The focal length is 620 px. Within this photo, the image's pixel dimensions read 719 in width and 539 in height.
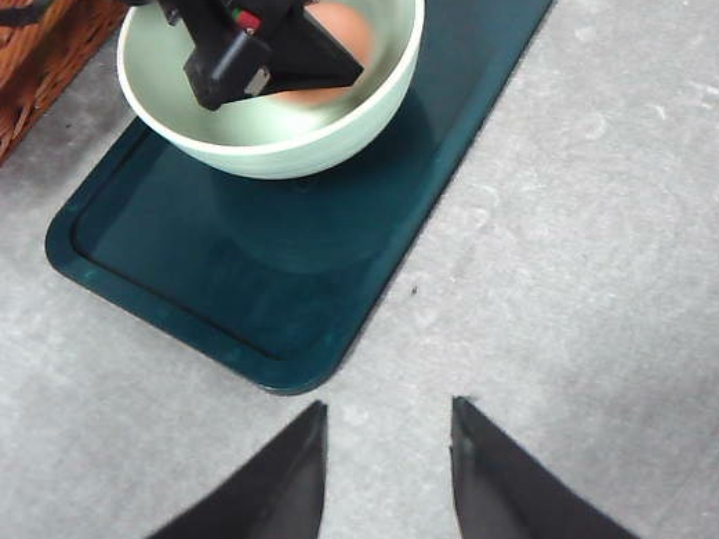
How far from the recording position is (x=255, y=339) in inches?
10.82

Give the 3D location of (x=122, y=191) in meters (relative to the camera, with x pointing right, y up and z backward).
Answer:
(-0.119, 0.039, -0.321)

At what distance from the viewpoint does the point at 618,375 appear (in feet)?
0.81

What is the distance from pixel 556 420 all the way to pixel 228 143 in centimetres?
19.3

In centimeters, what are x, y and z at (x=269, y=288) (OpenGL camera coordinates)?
(-4.1, -0.8, -28.4)

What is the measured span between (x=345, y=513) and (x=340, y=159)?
0.14m

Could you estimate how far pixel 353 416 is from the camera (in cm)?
25.8

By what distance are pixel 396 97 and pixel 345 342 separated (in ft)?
0.34

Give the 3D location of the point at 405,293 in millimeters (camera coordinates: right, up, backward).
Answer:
(20, -11, -276)

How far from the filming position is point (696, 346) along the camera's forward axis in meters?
0.25

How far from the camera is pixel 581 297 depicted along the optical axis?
262 millimetres

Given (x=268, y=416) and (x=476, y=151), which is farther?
(x=476, y=151)

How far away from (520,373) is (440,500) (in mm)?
60

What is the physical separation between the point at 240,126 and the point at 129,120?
0.246ft

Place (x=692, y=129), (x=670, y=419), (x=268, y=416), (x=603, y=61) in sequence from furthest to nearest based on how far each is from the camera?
(x=603, y=61) → (x=692, y=129) → (x=268, y=416) → (x=670, y=419)

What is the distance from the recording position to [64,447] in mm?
274

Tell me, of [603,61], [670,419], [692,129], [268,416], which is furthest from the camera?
[603,61]

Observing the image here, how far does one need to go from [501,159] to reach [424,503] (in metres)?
0.16

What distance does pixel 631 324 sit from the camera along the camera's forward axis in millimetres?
254

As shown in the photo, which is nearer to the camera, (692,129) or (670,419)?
(670,419)

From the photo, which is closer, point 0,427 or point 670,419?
point 670,419

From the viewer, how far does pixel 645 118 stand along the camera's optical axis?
0.953ft

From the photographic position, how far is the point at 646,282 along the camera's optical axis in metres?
0.26
